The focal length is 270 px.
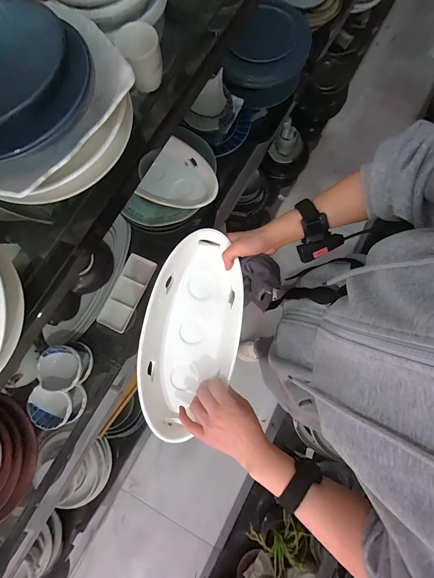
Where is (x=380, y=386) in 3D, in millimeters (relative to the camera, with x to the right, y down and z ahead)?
(134, 80, 222)

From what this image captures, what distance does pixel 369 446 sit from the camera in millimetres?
222

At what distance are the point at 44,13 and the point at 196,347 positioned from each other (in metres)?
0.48

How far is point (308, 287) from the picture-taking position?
0.50 metres

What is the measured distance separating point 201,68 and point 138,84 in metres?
0.39

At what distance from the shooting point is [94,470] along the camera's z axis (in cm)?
108.1

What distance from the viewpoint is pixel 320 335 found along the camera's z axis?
1.061ft

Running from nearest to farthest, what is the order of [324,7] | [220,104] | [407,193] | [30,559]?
[407,193] → [220,104] → [324,7] → [30,559]

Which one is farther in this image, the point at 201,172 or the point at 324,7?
the point at 324,7

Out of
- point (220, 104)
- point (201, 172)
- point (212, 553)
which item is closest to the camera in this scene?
point (201, 172)

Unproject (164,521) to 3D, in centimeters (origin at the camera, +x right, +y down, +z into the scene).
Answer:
(-22.9, 101.8, 118.6)

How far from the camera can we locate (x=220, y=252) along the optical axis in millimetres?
451

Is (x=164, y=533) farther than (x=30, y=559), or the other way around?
(x=164, y=533)

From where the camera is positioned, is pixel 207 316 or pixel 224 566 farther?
pixel 224 566

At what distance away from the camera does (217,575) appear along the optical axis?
994mm

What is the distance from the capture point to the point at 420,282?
213 millimetres

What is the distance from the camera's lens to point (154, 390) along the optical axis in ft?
1.41

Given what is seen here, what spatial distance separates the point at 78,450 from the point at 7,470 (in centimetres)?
44.4

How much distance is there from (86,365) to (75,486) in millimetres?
694

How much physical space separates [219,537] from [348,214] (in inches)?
54.35

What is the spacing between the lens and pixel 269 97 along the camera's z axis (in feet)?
2.56

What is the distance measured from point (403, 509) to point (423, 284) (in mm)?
160

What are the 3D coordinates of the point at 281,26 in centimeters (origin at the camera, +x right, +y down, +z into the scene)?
(19.1, -78.3, 80.7)
